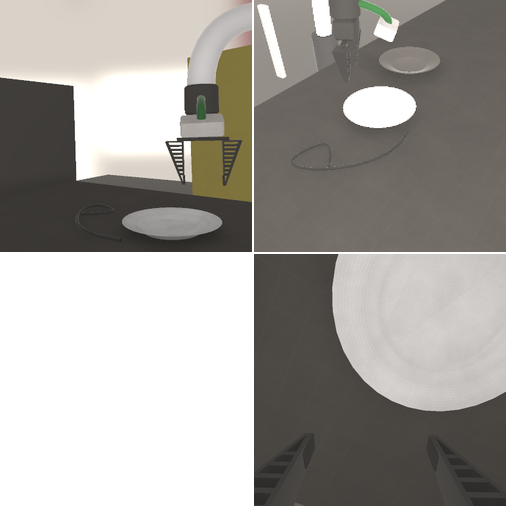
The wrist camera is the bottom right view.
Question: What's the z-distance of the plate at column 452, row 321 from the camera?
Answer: 14.4 centimeters, roughly.

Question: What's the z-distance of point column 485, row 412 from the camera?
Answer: 18.1 centimeters, roughly.

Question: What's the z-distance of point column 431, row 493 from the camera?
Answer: 22.0 centimeters, roughly.

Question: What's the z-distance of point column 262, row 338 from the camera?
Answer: 14.7 centimeters, roughly.

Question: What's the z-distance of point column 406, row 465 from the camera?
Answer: 20.2 centimeters, roughly.

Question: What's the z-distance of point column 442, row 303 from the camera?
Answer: 13.9 centimeters, roughly.

